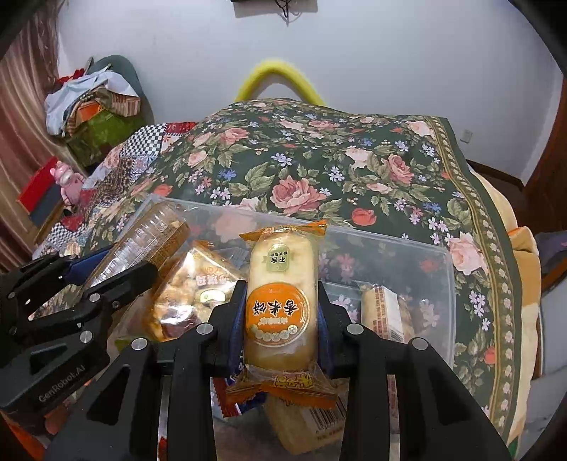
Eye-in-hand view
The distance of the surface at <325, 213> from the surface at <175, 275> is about 0.154 m.
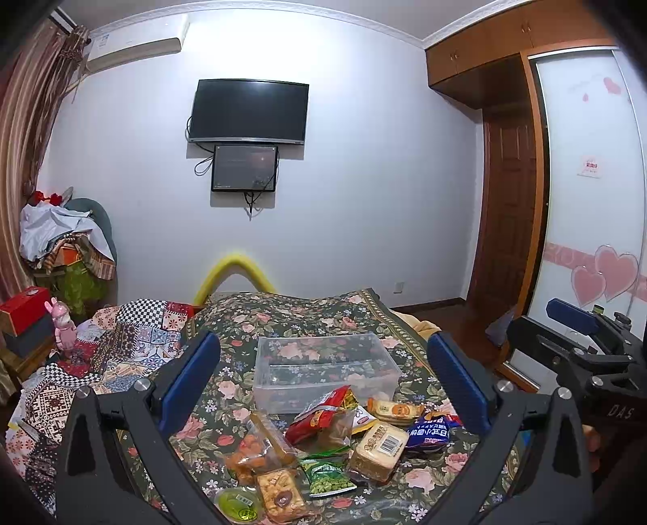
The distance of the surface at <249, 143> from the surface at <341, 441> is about 1.505 m.
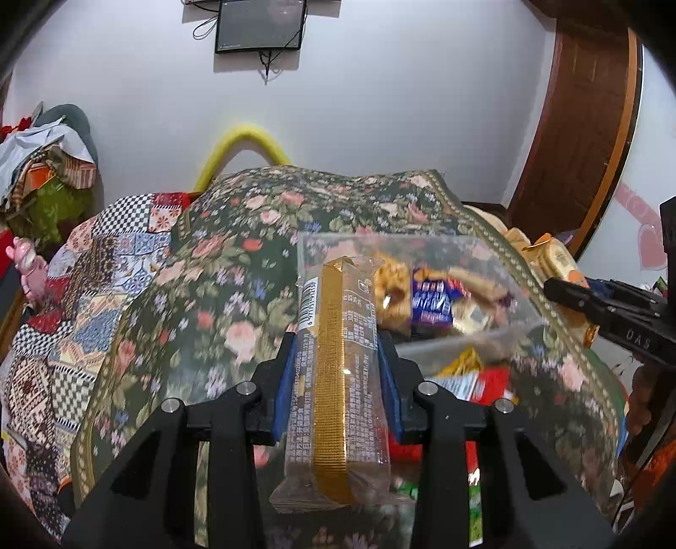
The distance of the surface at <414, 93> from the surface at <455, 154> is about 0.566 m.
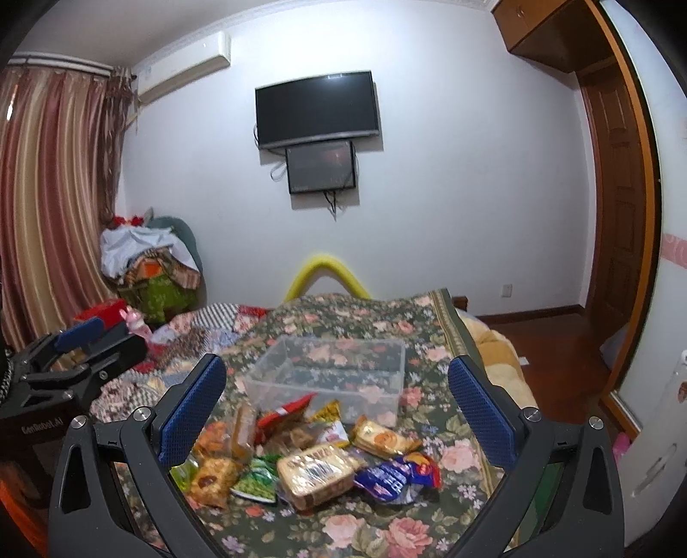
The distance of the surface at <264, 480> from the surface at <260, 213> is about 1.576 m.
